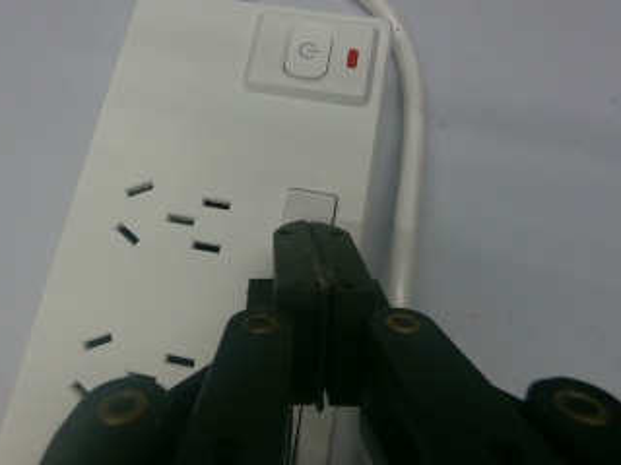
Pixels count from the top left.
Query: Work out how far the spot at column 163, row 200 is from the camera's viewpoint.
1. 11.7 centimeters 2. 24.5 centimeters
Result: 1
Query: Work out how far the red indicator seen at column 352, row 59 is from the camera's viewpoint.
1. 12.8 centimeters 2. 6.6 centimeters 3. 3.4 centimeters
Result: 1
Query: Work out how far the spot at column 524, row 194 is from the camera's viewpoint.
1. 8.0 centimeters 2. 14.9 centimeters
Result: 2
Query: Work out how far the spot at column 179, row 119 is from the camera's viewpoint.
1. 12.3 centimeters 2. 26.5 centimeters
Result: 1
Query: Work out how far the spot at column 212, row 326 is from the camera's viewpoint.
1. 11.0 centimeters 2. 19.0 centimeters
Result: 1
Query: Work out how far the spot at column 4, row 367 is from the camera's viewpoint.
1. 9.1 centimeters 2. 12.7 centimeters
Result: 2
